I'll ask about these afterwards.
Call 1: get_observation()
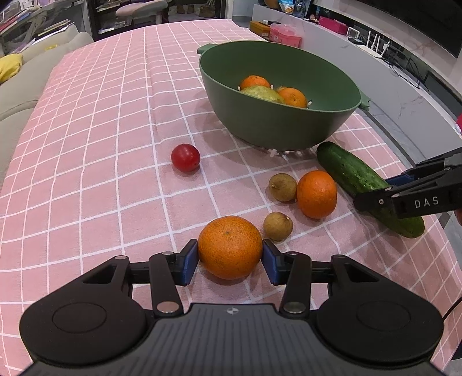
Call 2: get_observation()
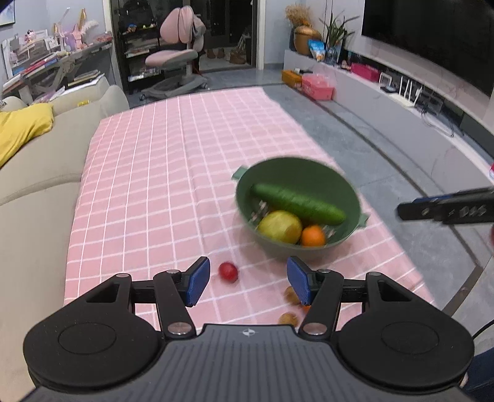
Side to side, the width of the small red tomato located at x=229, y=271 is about 3.0 cm.
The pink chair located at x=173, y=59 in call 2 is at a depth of 158.2 cm.
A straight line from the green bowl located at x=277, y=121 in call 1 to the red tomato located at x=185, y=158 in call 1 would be 9.3 cm long.
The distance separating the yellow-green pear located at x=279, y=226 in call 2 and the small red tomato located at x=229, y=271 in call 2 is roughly 9.7 cm.
